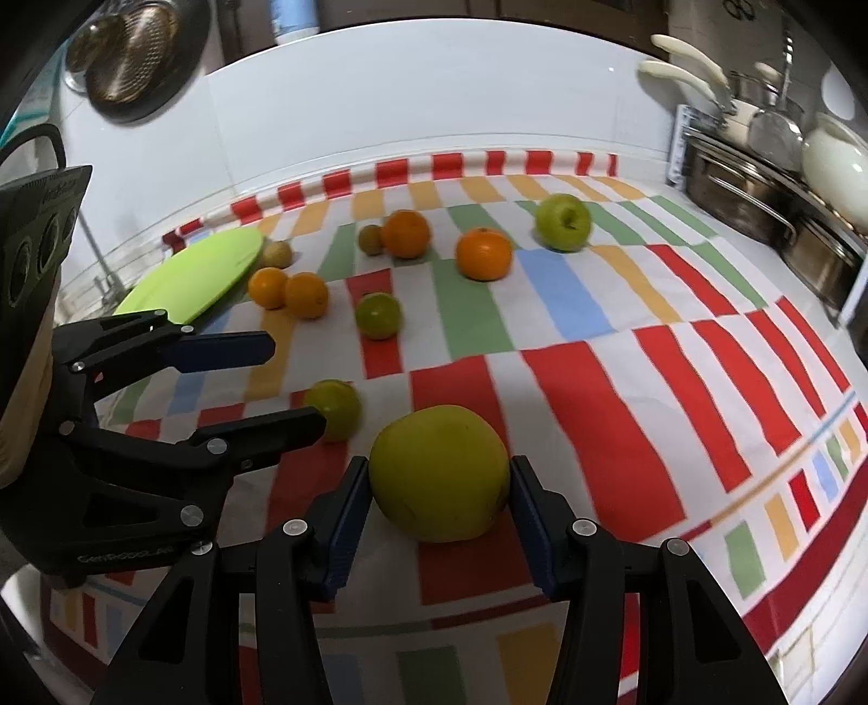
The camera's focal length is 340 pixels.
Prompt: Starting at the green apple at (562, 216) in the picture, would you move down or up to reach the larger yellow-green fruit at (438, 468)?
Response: down

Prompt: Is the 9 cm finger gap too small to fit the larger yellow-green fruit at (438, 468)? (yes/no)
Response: no

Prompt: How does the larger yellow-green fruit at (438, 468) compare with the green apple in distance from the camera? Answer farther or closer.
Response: closer

